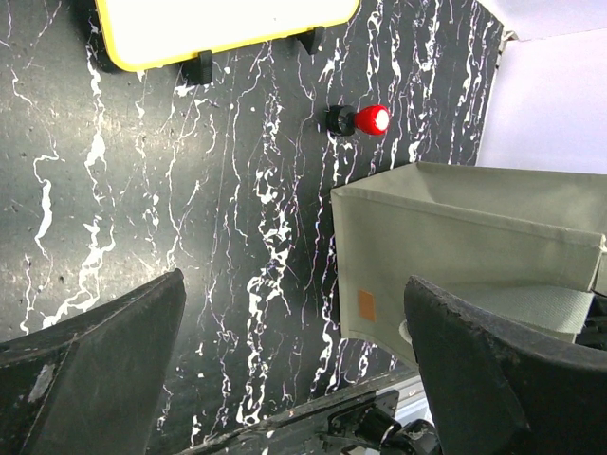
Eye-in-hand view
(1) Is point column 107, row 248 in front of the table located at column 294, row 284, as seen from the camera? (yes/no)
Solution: Yes
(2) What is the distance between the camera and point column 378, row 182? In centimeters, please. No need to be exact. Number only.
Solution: 54
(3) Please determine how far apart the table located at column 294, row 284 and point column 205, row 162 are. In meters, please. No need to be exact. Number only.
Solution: 0.21
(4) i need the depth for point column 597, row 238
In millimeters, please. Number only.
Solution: 306
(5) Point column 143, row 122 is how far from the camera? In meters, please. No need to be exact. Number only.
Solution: 0.34
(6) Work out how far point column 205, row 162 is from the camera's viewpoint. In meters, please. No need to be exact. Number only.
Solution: 0.39
